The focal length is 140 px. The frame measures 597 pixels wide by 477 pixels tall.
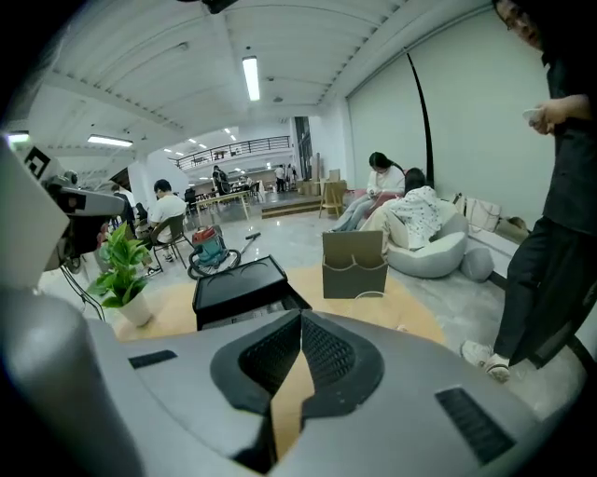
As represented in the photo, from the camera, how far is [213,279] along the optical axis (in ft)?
1.24

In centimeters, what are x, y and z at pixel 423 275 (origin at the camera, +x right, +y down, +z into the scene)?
(94.9, 26.7, 86.7)

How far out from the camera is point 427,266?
2.705ft

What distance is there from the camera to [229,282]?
0.36 metres

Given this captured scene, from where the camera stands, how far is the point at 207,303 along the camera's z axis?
0.932ft

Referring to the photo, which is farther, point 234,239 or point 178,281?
point 234,239

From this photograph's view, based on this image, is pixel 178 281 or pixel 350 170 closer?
pixel 178 281

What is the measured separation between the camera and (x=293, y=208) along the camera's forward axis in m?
3.54

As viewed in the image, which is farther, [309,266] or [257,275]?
[309,266]

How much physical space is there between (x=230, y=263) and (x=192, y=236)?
1.733 ft

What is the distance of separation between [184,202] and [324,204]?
7.641 feet

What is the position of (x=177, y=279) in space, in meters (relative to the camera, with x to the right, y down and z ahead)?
(-1.411, 0.441, 1.290)

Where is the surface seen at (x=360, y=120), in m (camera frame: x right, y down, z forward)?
(1.138, -2.289, 2.083)

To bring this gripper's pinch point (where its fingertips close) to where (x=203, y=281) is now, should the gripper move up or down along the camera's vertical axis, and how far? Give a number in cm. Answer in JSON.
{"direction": "down", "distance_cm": 7.0}

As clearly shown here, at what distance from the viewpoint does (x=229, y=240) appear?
2194 millimetres

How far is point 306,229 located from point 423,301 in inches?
70.63

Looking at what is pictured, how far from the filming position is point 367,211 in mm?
1521

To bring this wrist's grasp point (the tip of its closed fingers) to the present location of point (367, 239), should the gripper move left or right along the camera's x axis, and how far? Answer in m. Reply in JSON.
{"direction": "right", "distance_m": 0.181}

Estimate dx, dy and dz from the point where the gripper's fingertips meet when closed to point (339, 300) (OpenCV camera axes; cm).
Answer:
(10.8, 10.4, 24.2)

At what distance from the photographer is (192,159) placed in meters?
4.00

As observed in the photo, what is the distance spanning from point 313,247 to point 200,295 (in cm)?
140.0

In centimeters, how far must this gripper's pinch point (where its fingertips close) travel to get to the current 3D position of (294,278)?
36.0

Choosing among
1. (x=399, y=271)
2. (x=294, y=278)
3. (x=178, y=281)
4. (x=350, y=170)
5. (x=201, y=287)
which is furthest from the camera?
(x=350, y=170)

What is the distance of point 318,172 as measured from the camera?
3858 millimetres

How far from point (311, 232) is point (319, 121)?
343.1 centimetres

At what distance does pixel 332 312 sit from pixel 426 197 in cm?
112.0

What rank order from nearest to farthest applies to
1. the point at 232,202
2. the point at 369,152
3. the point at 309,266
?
the point at 309,266
the point at 369,152
the point at 232,202
